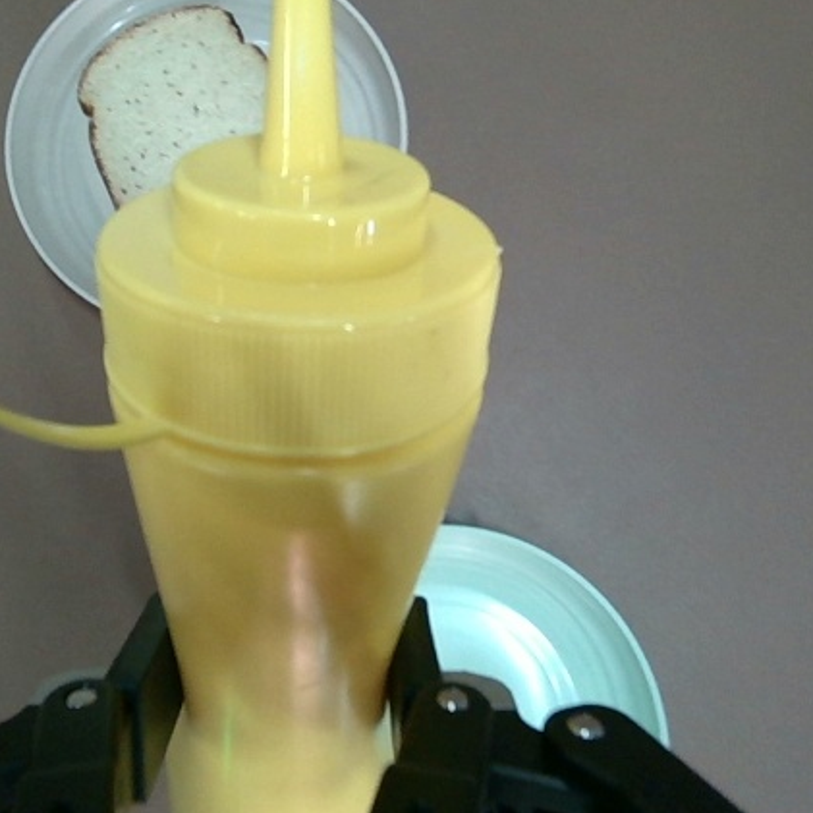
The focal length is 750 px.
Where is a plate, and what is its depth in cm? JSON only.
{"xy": [62, 205], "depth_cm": 37.7}
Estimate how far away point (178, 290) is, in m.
0.09
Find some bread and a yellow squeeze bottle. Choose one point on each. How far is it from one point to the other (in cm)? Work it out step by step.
Bread: at (174, 84), depth: about 38.0 cm
Yellow squeeze bottle: at (300, 298), depth: about 9.0 cm
Difference across the image: about 15.8 cm
Depth difference = 38.0 - 9.0 = 29.0 cm
Straight-line distance = sqrt(difference across the image^2 + depth difference^2) = sqrt(15.8^2 + 29.0^2) = 33.0 cm
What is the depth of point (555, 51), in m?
0.40
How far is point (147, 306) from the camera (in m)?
0.09
